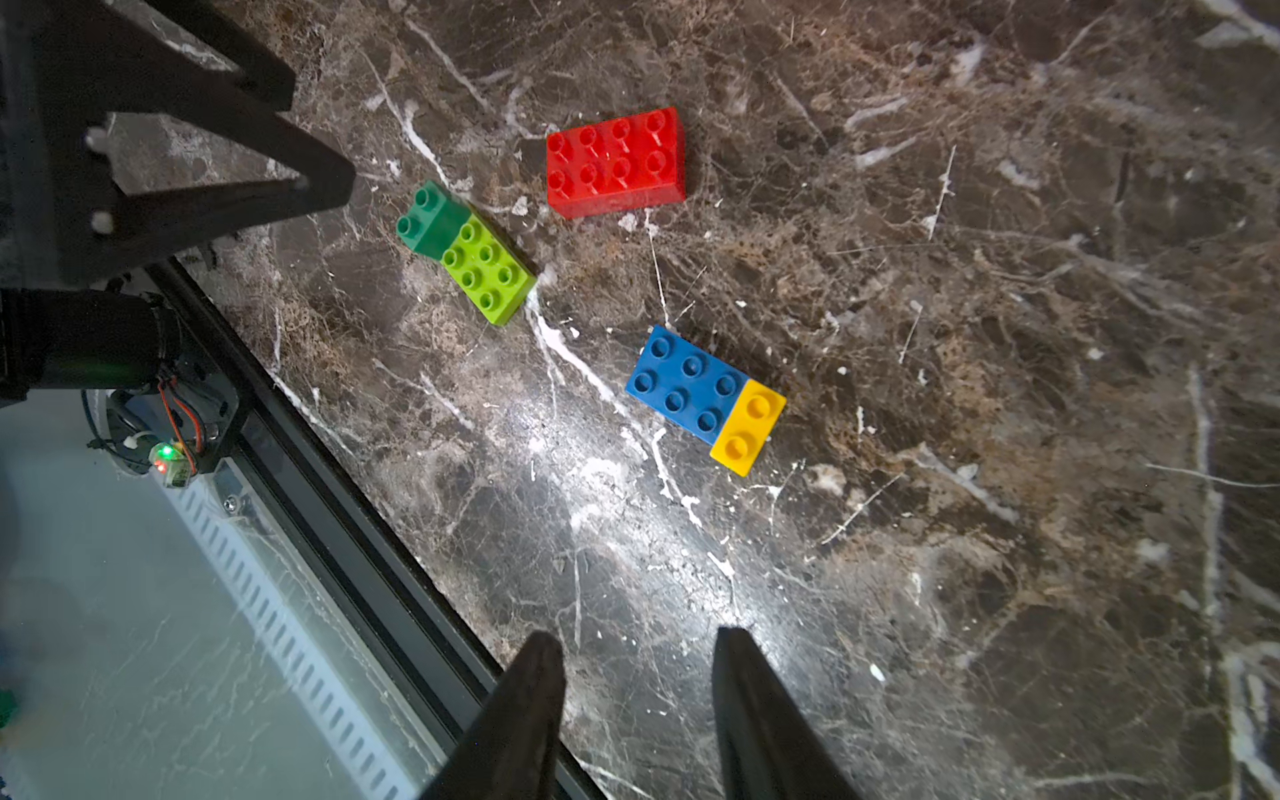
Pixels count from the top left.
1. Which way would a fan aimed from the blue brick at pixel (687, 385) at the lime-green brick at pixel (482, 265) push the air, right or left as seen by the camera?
left
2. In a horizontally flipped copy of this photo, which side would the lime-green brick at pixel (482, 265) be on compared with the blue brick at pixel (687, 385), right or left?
right
